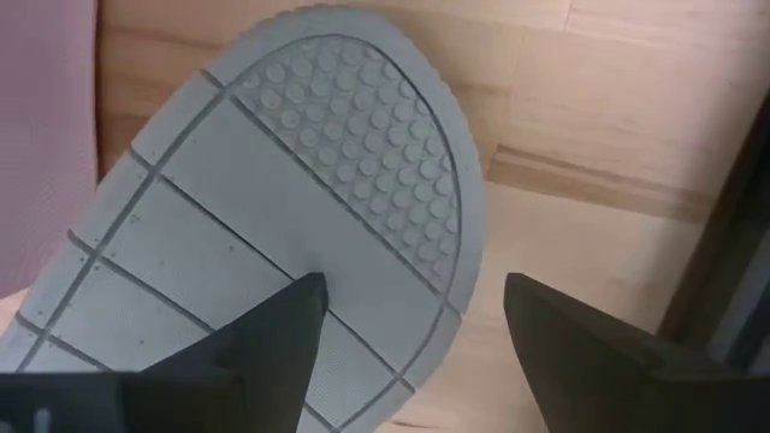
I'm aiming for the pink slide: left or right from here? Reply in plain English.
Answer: In this image, the pink slide sits on the gripper's left.
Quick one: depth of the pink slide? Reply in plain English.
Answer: The pink slide appears at a camera distance of 12 cm.
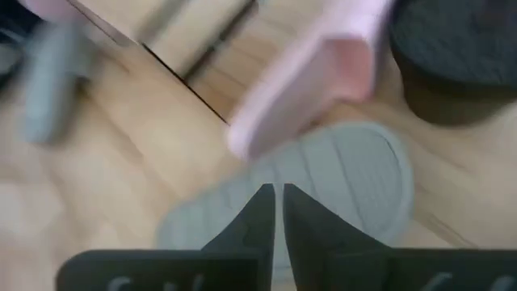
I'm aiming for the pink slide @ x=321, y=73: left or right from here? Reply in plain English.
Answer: In this image, the pink slide @ x=321, y=73 sits on the gripper's right.
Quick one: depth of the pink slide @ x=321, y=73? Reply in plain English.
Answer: The pink slide @ x=321, y=73 appears at a camera distance of 24 cm.
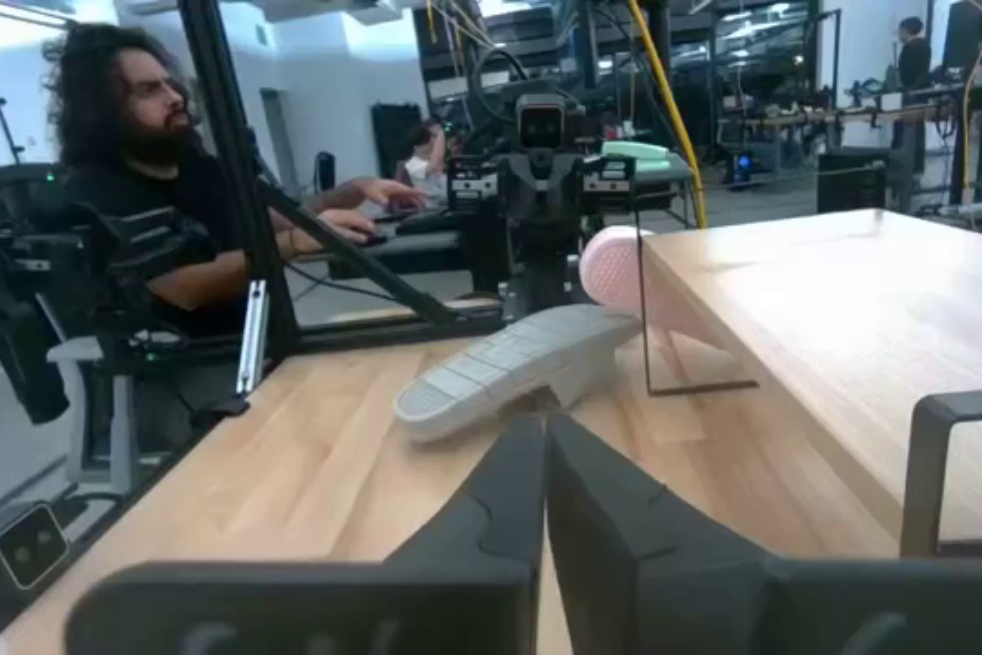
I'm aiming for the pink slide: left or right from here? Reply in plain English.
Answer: In this image, the pink slide sits on the gripper's right.
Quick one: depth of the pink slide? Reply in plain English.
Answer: The pink slide appears at a camera distance of 53 cm.
